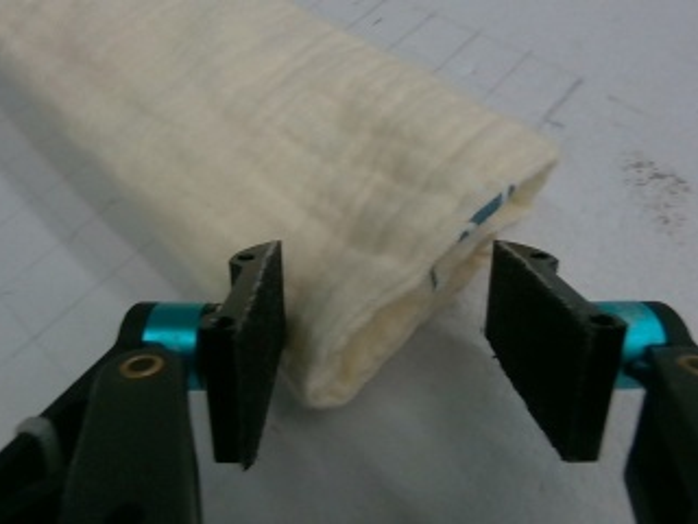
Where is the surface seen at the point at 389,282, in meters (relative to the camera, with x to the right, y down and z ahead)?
(0.007, 0.004, 0.087)

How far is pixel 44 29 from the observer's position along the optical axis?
15.4 cm

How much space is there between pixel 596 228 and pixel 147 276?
4.62 inches

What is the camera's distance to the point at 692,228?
0.12 meters

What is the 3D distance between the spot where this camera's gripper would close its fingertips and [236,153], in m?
0.05

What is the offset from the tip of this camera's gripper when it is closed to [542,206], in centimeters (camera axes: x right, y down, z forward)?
(4.6, -2.1, 1.7)

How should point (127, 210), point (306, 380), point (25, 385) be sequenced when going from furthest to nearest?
1. point (127, 210)
2. point (25, 385)
3. point (306, 380)

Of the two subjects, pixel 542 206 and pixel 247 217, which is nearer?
pixel 247 217

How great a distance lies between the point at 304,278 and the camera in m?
0.09

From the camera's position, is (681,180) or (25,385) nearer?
(25,385)

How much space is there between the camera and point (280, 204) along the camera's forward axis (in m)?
0.10

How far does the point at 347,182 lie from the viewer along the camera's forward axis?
104 millimetres

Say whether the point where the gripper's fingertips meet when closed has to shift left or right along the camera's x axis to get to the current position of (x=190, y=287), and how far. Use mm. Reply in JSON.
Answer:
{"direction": "left", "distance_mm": 41}

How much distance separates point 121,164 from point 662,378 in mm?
122

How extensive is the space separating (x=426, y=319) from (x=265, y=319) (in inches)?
1.84

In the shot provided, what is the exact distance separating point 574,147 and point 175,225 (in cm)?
11.4

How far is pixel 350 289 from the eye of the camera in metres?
0.09

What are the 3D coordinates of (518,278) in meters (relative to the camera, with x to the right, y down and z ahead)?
(0.030, 0.003, 0.084)

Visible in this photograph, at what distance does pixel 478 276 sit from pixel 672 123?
0.09 m

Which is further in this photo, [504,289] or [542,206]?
[542,206]

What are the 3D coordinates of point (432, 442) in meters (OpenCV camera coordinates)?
(0.017, 0.037, 0.099)

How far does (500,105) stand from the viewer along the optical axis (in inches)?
5.89

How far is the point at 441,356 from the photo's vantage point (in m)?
0.11

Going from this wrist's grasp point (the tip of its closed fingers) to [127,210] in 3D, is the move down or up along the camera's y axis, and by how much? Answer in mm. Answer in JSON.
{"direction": "up", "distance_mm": 21}

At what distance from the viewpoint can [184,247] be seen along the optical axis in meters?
0.11

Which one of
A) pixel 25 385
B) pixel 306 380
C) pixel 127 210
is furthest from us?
pixel 127 210

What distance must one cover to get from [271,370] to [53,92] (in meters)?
0.12
